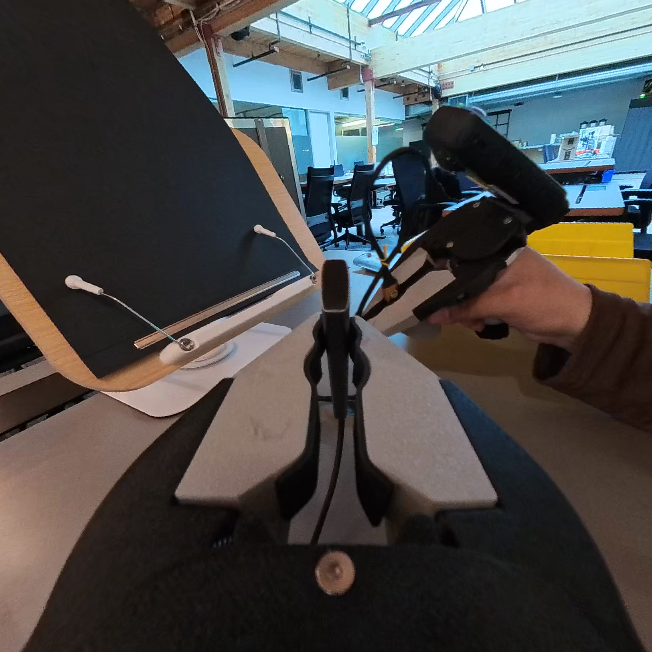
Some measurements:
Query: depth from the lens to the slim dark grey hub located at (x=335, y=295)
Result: ~10.9cm
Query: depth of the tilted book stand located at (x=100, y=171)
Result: ~30.3cm
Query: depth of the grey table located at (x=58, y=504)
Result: ~25.5cm
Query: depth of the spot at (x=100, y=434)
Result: ~32.7cm
